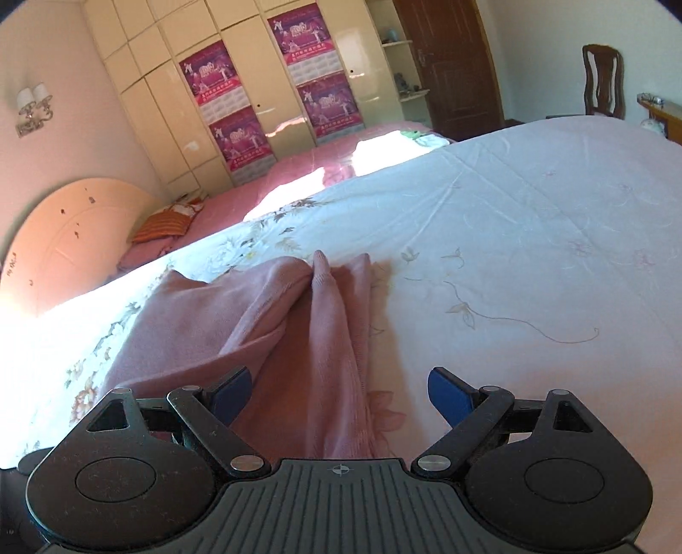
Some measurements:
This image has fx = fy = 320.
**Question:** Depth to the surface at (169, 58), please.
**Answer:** 168.2 cm

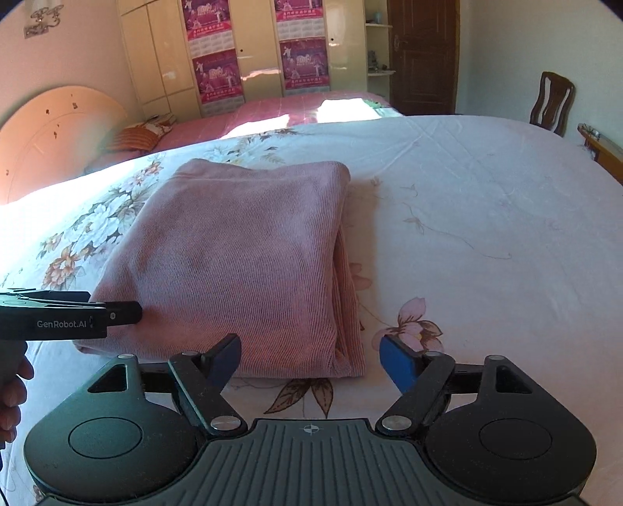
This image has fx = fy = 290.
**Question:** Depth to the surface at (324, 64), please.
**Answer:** 204.4 cm

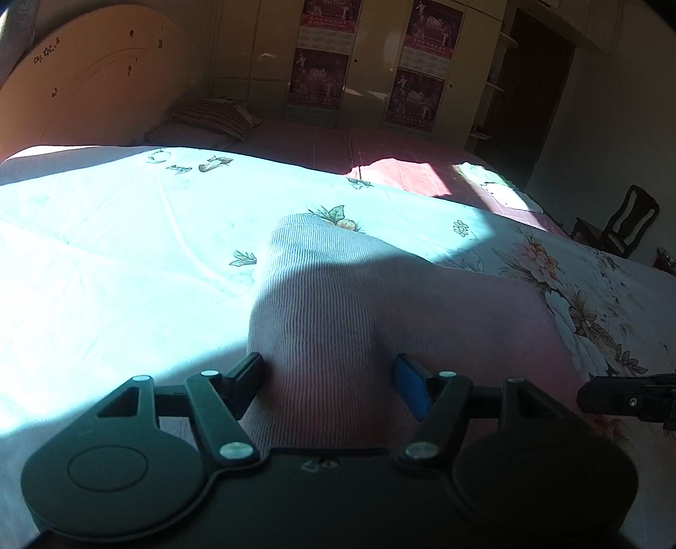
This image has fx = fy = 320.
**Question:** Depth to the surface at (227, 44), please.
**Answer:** 166.2 cm

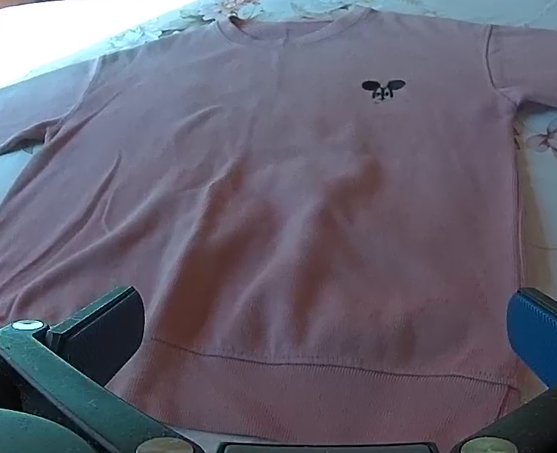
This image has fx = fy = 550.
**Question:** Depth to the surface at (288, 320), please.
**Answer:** 35.8 cm

